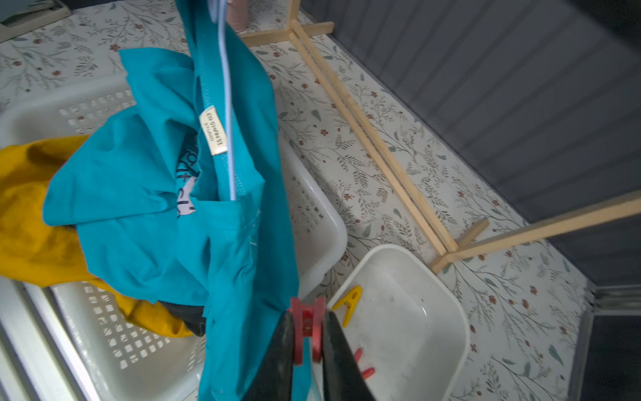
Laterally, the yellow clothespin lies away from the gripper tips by 6 centimetres right.
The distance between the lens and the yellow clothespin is 33 centimetres.
